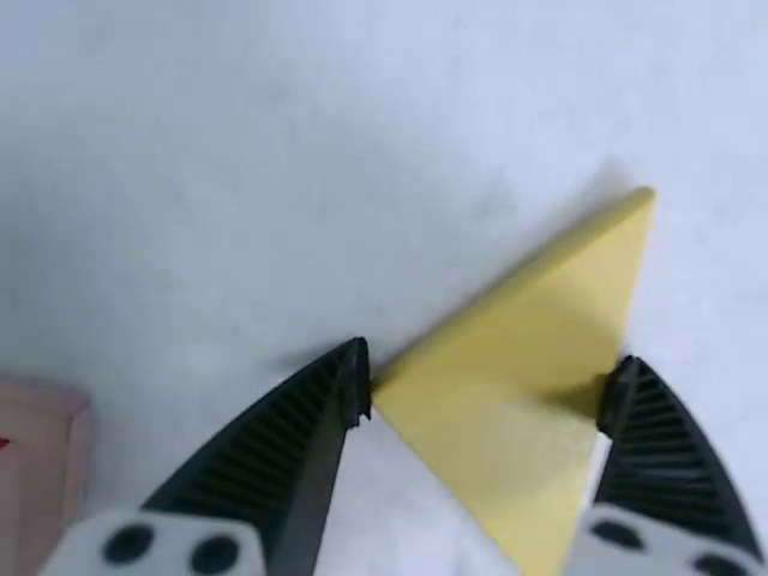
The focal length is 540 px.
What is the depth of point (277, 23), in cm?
9.6
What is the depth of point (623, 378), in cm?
10.9
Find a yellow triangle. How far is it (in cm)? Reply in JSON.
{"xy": [492, 399], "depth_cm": 11.8}
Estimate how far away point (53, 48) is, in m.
0.10
